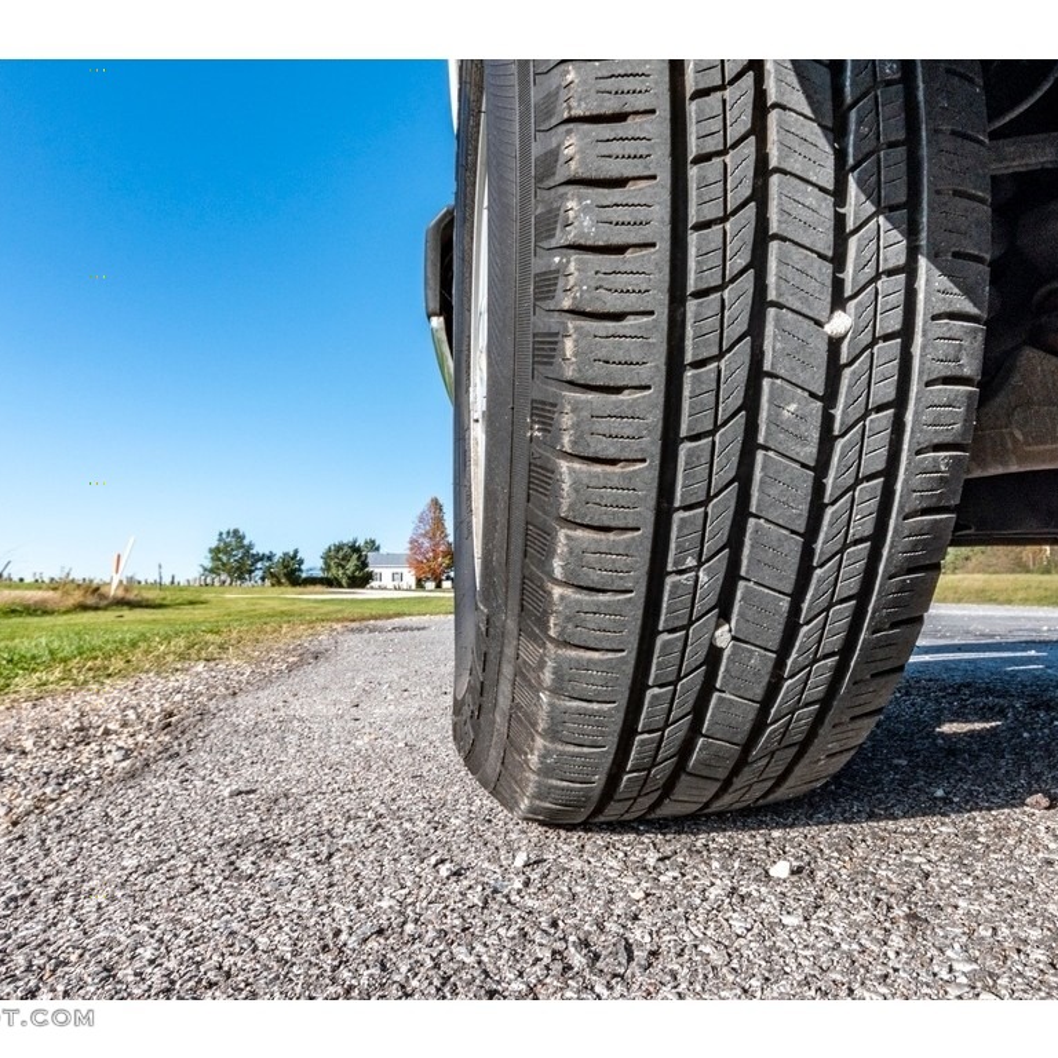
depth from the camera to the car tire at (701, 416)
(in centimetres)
41.0
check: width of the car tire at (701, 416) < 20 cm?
No
